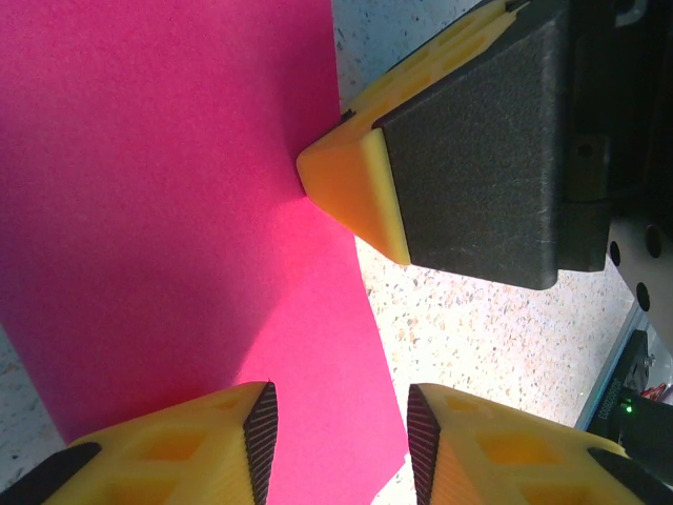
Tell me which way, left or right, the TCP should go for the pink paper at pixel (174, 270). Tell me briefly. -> I'm going with left.
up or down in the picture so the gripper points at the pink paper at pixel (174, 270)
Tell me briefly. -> Up, in the camera frame.
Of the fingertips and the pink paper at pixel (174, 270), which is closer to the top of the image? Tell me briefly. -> The pink paper at pixel (174, 270) is nearer the top of the image than the fingertips.
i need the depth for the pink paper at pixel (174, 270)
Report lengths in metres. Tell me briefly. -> The camera is 0.099 m from the pink paper at pixel (174, 270).
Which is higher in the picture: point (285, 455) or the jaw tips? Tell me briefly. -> The jaw tips are higher in the picture.
